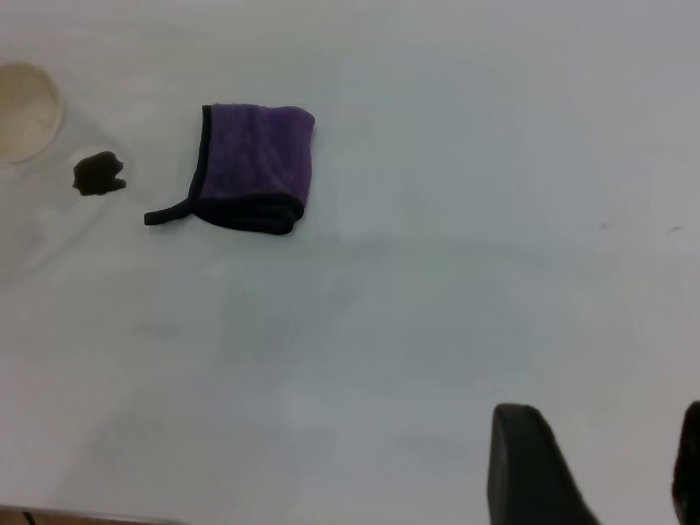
If you reflected this image in a mirror held along its side edge, would the reflection show the stain at <100, 174> to the left or right of the rag at <254, 164>? -> Right
Which has fewer pixel columns between it and the image's left edge: the stain at <100, 174> or the rag at <254, 164>? -> The stain
